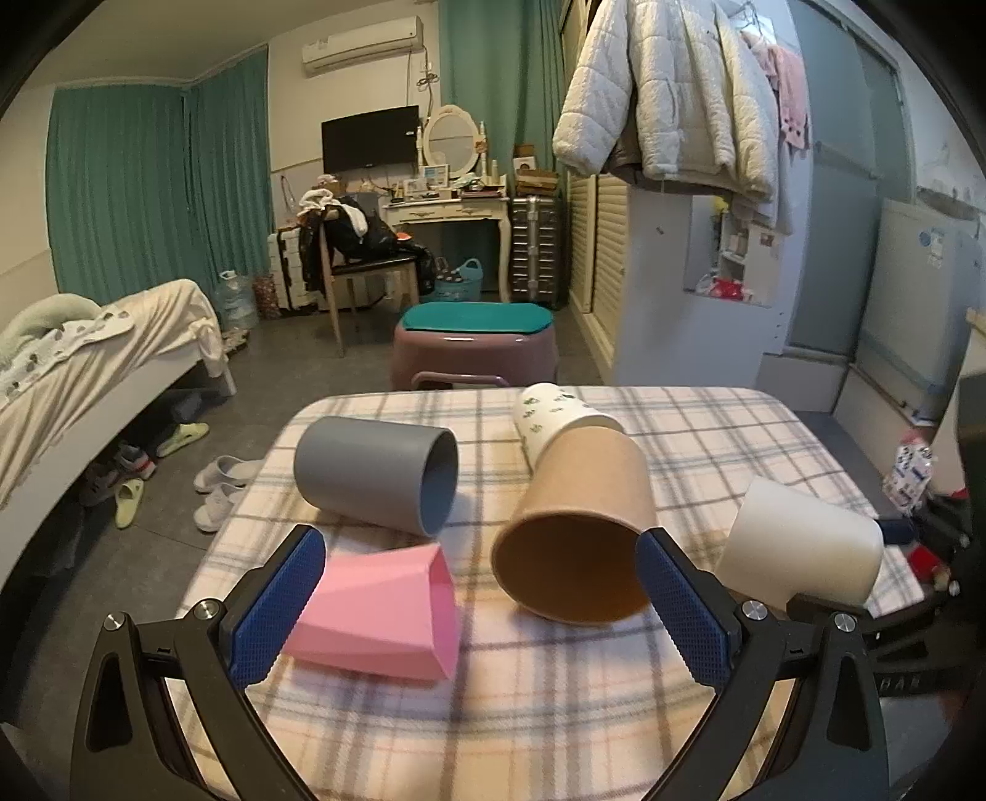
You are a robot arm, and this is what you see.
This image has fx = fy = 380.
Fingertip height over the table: 10 centimeters
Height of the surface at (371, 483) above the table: 5 centimeters
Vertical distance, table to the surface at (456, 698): 0 centimeters
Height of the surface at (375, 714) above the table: 0 centimeters
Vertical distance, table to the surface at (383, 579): 6 centimeters
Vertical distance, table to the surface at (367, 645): 5 centimeters
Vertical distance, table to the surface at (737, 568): 4 centimeters
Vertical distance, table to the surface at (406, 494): 5 centimeters
